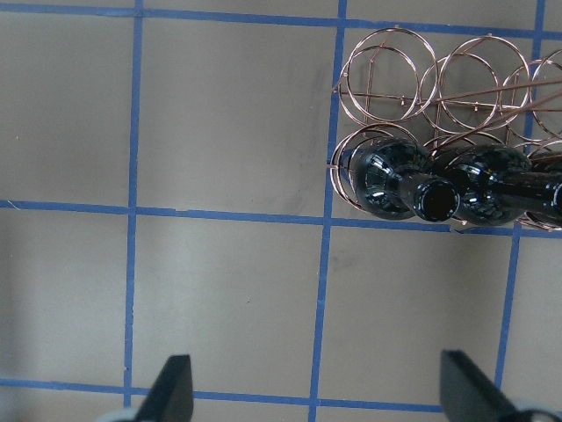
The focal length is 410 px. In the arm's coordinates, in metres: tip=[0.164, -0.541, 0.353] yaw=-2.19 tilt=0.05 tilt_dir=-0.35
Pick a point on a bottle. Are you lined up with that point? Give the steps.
Bottle: at (395, 188)
Spot straight below the gripper: (297, 243)
Error right in the image: about 0.071 m
Error up in the image: about 0.067 m
Image right, in the arm's axes = (cos(yaw), sin(yaw)) = (cos(-2.19), sin(-2.19)) = (-0.580, -0.814)
Image up, in the arm's axes = (-sin(yaw), cos(yaw)) = (0.814, -0.580)
Move = error right * image right + error up * image up = 0.071 * (-0.580, -0.814) + 0.067 * (0.814, -0.580) = (0.013, -0.097) m
Target = tip + move = (0.164, -0.541) + (0.013, -0.097) = (0.177, -0.638) m
Distance to move = sqrt(0.013^2 + (-0.097)^2) = 0.098 m
Lined up (within 0.02 m)? 0.098 >= 0.02, so no
